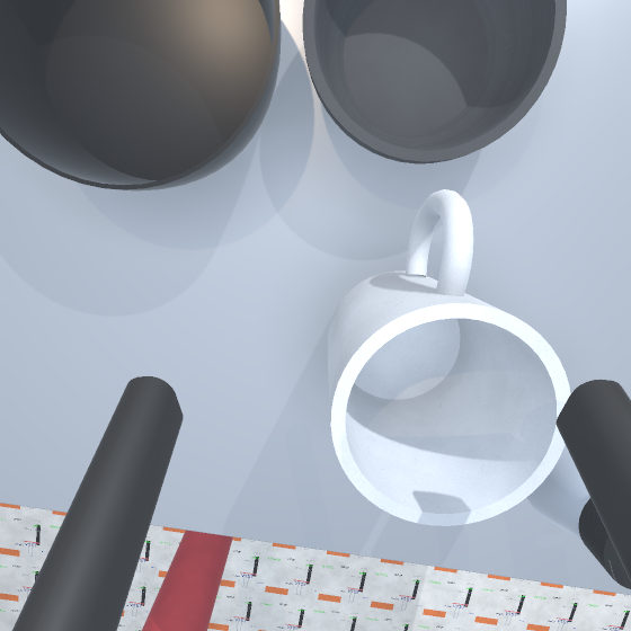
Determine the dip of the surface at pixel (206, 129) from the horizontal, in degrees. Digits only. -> 0
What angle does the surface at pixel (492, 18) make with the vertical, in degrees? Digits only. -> 44
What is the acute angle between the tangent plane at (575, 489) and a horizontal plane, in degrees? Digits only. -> 71
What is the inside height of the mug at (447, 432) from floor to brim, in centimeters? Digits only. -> 10
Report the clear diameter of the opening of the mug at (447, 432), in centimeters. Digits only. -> 7
